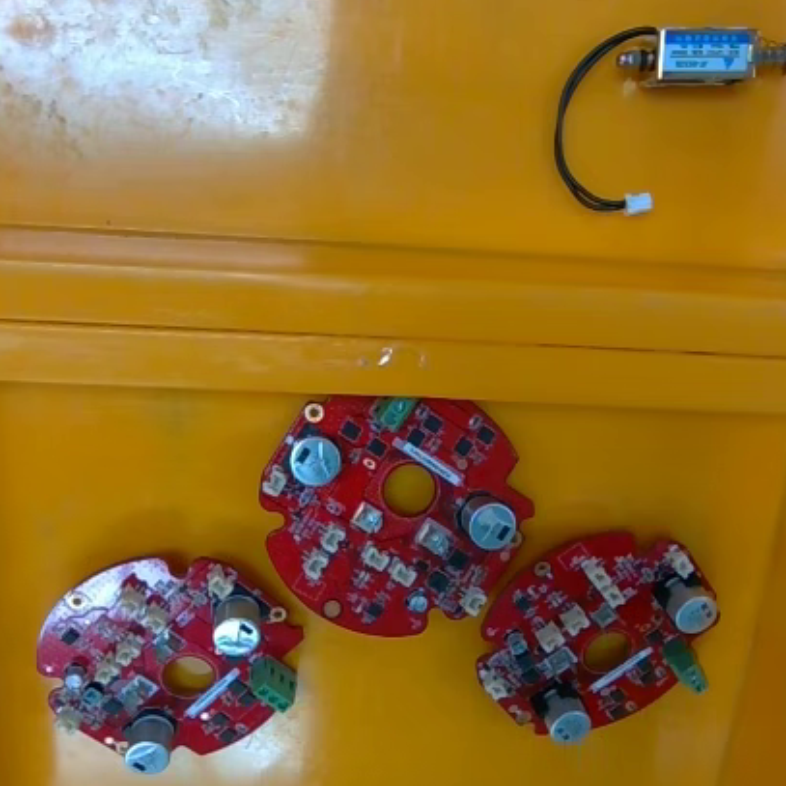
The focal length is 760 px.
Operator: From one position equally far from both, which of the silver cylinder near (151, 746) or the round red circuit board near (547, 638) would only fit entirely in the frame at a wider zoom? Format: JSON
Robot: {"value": "the round red circuit board"}
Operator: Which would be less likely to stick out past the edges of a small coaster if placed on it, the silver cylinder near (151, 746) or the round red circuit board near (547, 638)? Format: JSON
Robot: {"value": "the silver cylinder"}
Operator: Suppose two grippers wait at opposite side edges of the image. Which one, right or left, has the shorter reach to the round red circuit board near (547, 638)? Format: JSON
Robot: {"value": "right"}
